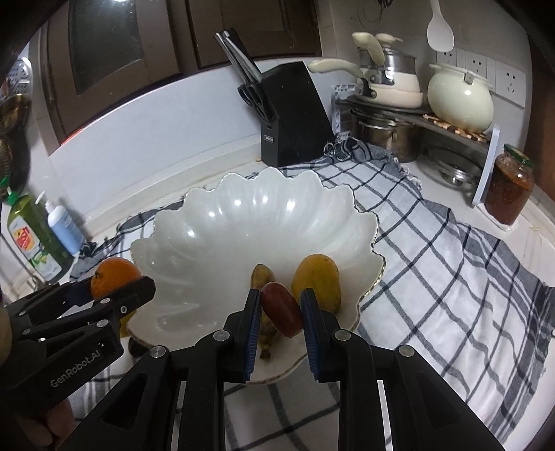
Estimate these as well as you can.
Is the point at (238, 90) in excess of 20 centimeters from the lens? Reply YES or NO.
YES.
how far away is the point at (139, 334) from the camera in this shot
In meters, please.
0.142 meters.
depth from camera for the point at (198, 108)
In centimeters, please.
38.2 centimeters.
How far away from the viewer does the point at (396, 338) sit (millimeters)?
177 millimeters.
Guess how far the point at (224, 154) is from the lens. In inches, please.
18.4 inches.
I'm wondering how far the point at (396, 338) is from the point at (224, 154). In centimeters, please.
48.6 centimeters.
